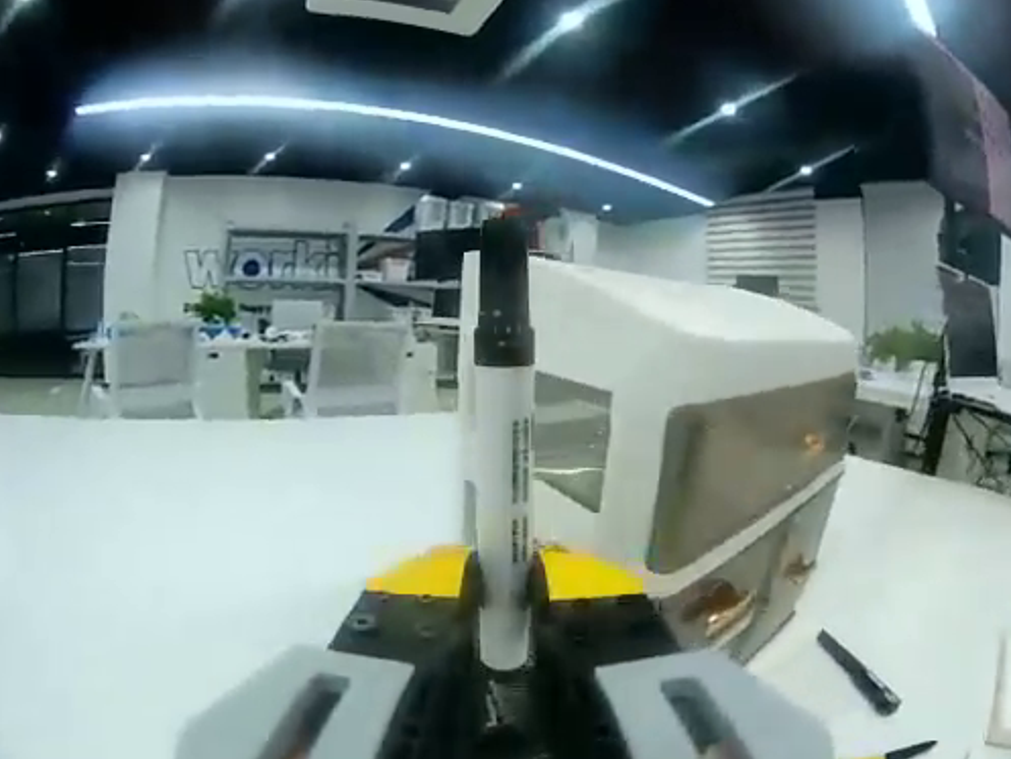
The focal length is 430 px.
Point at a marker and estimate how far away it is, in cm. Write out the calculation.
Pixel: (503, 332)
Edges: (474, 446), (529, 446)
Apparent size = 529 - 474 = 55 px
Actual size: about 1.2 cm
Distance from the camera = focal length * actual size / apparent size = 430 * 1.2 / 55 = 9.4 cm
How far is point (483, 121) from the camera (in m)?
3.538
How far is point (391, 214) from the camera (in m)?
5.064
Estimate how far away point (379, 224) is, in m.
4.986
